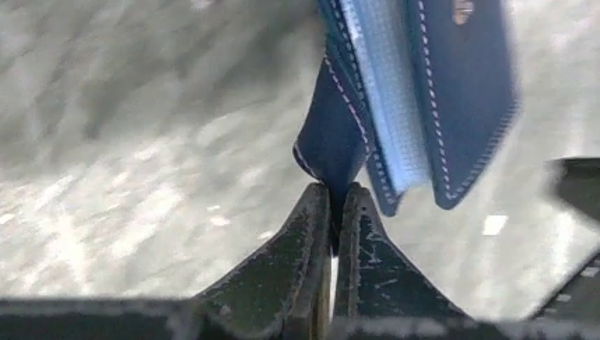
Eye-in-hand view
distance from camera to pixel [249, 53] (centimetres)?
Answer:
17.4 cm
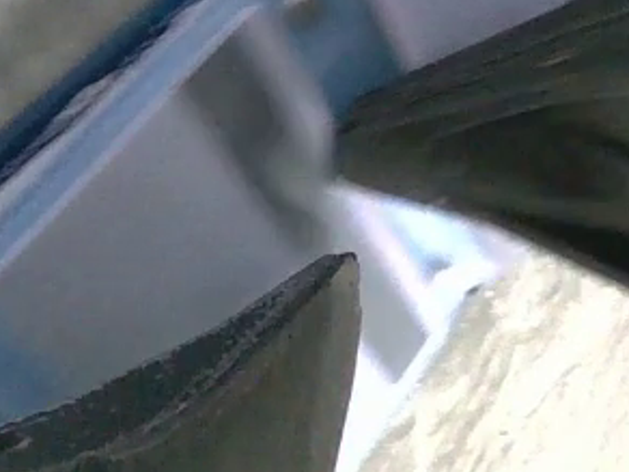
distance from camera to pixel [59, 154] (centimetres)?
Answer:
13.1 cm
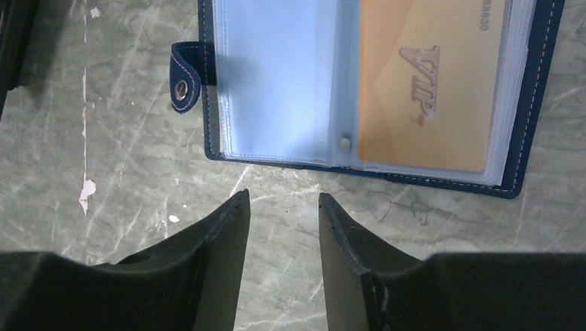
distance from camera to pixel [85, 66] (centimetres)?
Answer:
22.0 cm
